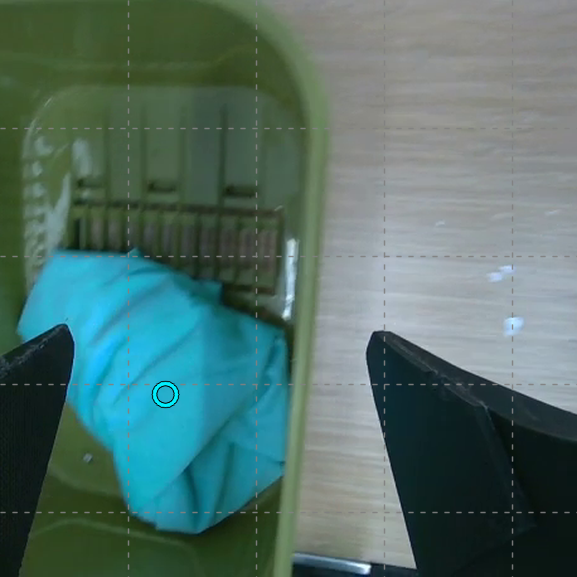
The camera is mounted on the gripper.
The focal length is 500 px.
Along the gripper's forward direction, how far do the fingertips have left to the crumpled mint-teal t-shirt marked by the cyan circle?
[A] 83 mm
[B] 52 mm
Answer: [A]
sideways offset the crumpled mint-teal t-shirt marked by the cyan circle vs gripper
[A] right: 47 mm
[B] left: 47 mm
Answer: [B]
